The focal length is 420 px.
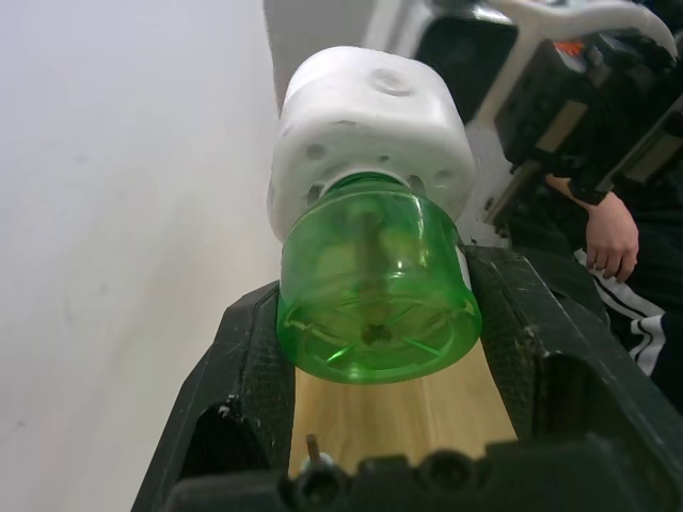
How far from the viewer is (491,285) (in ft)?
0.27

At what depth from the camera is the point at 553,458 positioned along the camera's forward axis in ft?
0.17

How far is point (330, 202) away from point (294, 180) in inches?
0.60

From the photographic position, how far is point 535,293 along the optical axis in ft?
0.24

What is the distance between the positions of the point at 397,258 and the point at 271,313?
28mm

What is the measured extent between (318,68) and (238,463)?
9.0 centimetres

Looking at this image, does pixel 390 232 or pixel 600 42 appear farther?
pixel 600 42

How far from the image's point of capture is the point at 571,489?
4.9cm

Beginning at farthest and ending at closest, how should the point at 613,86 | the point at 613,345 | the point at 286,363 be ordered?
1. the point at 613,86
2. the point at 286,363
3. the point at 613,345

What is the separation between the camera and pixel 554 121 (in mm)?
132

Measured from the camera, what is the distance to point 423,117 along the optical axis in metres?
0.10

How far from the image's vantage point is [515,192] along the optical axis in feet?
0.52

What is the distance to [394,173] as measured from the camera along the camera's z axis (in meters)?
0.10

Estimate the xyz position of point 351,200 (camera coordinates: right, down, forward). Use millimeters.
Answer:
(2, -12, 88)

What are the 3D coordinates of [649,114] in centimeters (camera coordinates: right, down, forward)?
(9.4, -4.3, 12.7)

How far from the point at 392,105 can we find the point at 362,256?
0.04 meters

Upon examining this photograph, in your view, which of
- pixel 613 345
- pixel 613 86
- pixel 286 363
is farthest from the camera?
pixel 613 86

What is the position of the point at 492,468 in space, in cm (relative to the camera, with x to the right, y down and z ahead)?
(1.9, 2.7, 5.3)

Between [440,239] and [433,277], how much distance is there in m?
0.01

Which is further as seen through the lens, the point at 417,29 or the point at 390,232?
the point at 417,29

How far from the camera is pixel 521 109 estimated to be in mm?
136
